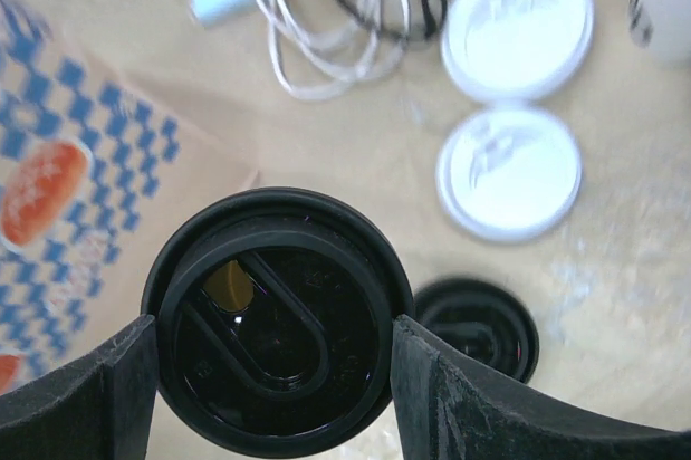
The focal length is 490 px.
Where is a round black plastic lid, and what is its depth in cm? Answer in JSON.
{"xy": [473, 315], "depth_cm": 30.4}
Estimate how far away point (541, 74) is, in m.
0.302
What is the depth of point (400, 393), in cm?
13.4
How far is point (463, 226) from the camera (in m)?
0.336
